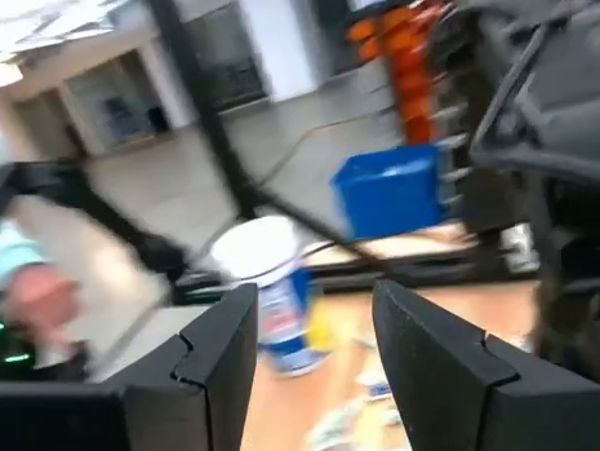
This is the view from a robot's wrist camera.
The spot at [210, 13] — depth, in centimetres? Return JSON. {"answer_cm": 538}
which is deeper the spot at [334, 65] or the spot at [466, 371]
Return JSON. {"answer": "spot at [334, 65]"}
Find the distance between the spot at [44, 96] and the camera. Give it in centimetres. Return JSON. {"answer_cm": 525}
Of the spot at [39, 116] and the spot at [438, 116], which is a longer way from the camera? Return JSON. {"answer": "spot at [39, 116]"}
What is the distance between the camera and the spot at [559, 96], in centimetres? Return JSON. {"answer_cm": 19}
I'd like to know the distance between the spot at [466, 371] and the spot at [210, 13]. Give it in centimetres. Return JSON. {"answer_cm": 612}
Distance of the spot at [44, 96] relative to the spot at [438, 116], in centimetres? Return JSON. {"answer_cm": 522}
